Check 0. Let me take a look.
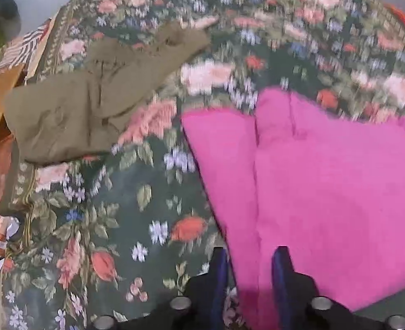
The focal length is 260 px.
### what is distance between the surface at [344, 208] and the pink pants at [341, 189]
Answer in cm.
About 1.4 cm

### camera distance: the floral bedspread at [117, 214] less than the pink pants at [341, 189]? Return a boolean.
False

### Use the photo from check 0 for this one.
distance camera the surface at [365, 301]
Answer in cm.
About 9.7 cm

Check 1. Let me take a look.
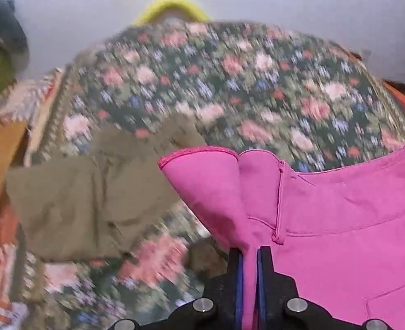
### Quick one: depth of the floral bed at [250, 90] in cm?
About 51.0 cm

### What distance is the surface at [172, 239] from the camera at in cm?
About 24.4 cm

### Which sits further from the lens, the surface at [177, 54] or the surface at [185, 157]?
The surface at [177, 54]

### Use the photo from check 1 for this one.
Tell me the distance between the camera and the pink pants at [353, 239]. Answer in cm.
About 12.8 cm

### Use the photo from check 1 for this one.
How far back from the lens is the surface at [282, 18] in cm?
About 124.9 cm

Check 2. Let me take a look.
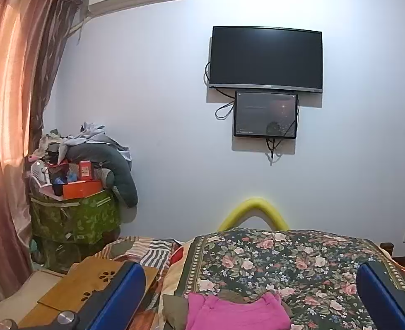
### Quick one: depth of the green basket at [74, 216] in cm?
About 145.5 cm

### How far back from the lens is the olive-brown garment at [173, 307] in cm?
About 58.8 cm

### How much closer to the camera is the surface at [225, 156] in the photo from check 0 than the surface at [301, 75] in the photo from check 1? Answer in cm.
32.5 cm

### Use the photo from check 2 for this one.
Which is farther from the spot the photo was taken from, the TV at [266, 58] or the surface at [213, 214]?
The surface at [213, 214]

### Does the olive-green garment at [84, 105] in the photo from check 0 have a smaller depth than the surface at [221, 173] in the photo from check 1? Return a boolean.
False

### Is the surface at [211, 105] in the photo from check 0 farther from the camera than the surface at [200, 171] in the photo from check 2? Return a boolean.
False

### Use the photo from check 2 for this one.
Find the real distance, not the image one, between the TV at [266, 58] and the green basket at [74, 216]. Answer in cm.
About 157.4 cm

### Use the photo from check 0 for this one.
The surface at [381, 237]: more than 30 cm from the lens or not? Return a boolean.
False

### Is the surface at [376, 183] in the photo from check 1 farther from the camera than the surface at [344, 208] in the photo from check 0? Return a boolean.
True

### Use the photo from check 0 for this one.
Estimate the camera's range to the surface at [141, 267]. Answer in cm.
About 15.2 cm

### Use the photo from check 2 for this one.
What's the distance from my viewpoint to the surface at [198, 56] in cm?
About 167.9 cm

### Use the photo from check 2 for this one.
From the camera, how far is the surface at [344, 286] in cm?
About 63.2 cm

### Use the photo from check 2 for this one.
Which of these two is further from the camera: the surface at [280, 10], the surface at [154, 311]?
The surface at [280, 10]

